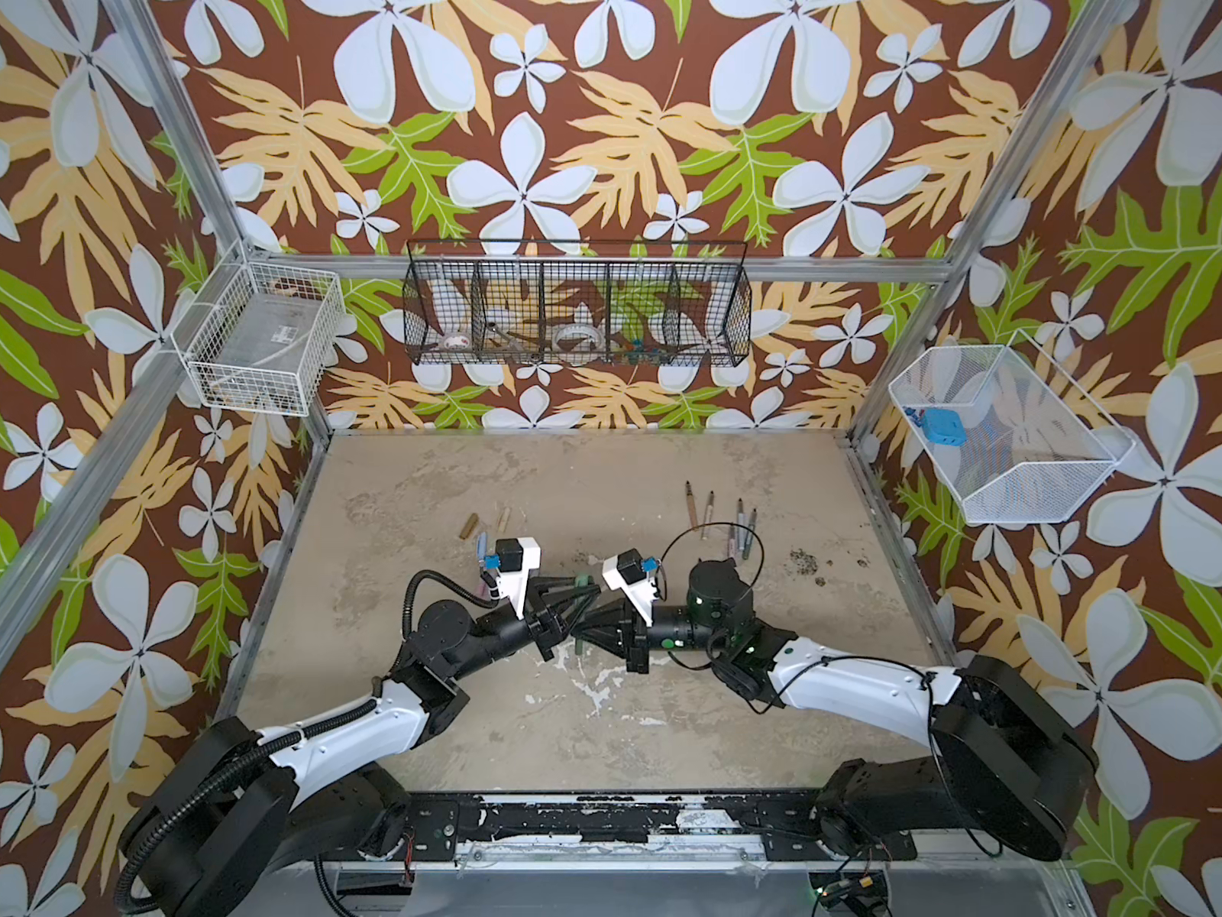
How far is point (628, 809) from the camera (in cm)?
77.9
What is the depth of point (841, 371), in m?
1.141
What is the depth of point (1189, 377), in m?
0.592
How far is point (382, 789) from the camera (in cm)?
64.9
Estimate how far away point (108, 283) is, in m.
0.673
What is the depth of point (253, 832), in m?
0.413
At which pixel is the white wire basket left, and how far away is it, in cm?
(265, 336), 87.3 cm
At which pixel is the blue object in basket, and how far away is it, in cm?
(941, 426), 87.1 cm
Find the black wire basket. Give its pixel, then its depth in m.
(577, 303), 1.001 m
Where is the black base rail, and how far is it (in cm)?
(481, 825), 76.3 cm
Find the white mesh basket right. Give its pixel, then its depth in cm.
(1003, 429), 84.8 cm
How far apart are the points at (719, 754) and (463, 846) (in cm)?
38.0
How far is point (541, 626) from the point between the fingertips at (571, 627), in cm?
10.2
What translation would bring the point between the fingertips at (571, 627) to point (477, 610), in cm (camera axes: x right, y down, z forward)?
-11.7, -3.3, -4.6
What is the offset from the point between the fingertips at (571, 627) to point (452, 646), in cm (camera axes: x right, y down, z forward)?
-12.7, -1.9, -15.2
